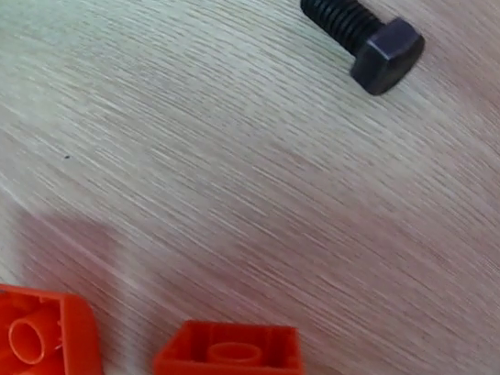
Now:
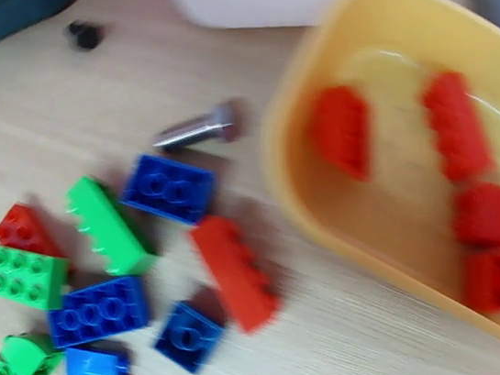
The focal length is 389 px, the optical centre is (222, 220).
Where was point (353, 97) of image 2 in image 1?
out of view
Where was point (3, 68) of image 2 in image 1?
[57, 43]
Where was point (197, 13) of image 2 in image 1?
out of view
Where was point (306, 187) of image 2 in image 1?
out of view
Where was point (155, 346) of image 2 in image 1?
out of view
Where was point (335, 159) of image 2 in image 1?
out of view
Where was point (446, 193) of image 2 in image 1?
out of view
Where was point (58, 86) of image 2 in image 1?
[270, 177]
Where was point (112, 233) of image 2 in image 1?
out of view
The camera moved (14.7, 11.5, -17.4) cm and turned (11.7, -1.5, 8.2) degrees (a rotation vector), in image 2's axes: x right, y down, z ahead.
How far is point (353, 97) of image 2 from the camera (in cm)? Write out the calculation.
Match in image 1: out of view, so can't triangulate
Depth ≈ 20.0 cm
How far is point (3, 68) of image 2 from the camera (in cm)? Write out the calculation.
Match in image 1: (57, 43)
Lens distortion: too large to triangulate
Depth ≈ 29.5 cm
